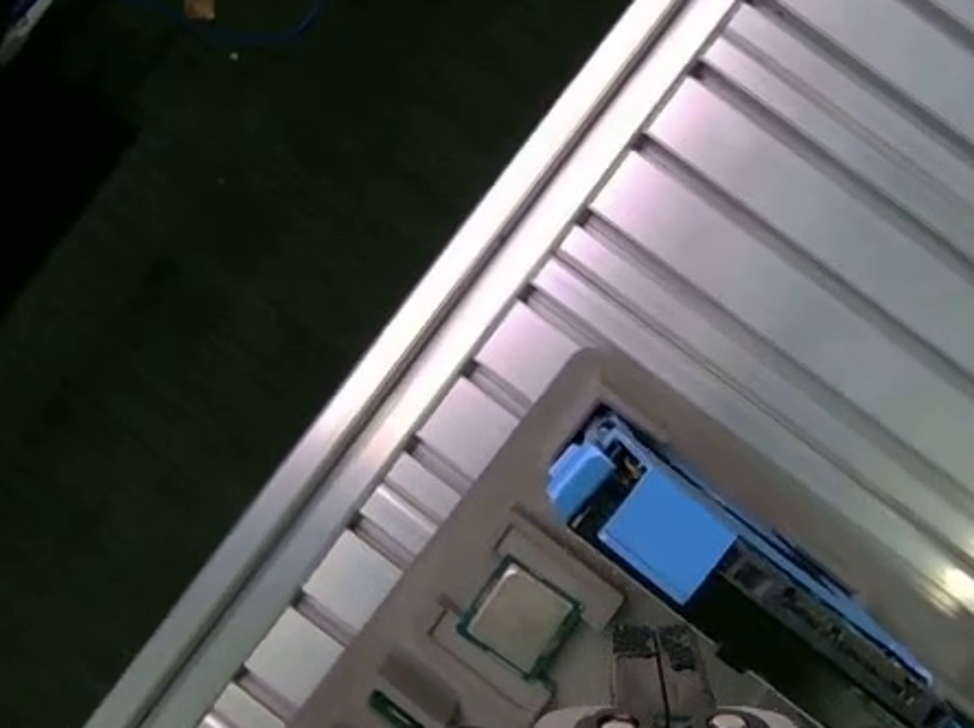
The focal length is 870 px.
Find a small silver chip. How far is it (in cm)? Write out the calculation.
Location: (519, 617)
Edges: (481, 592), (559, 644)
Size in pixels = sqrt((559 - 481)^2 + (644 - 592)^2) = 94 px
Physical size: about 3.7 cm
Distance from the camera = focal length * physical size / size in pixels = 870 * 3.7 / 94 = 34.2 cm
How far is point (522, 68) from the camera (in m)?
1.195
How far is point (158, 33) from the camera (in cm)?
119.6
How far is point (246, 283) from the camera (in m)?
1.179
